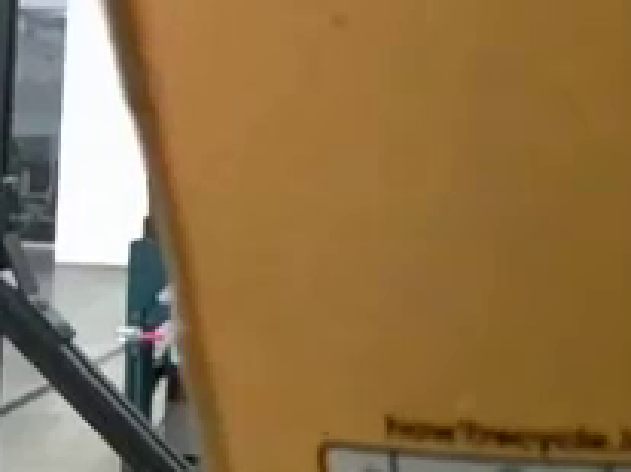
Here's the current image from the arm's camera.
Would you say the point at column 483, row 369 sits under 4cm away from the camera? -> No
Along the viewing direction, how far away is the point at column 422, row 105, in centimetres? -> 5.3cm
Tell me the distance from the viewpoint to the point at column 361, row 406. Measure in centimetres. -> 6.2cm
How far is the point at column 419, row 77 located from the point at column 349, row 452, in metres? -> 0.024m
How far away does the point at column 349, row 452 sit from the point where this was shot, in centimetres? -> 6.3cm
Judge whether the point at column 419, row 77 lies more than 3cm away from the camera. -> Yes
